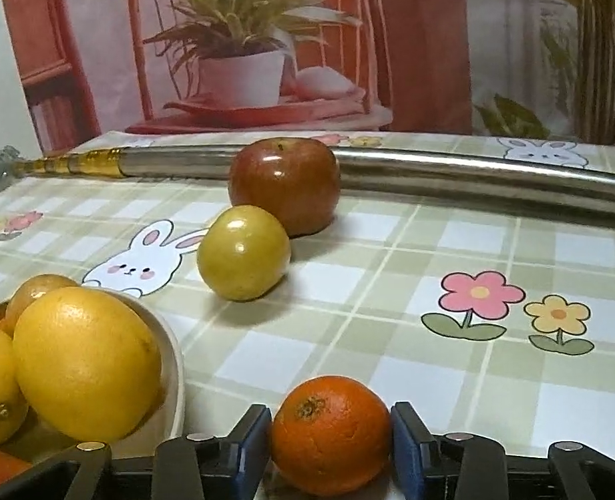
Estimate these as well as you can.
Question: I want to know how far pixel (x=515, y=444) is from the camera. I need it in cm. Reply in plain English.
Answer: Close to 15.3 centimetres.

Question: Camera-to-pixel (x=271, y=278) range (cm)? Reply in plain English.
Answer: Close to 24.3 centimetres.

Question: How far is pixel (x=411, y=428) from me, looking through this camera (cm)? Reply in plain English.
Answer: I'd estimate 11.5 centimetres.

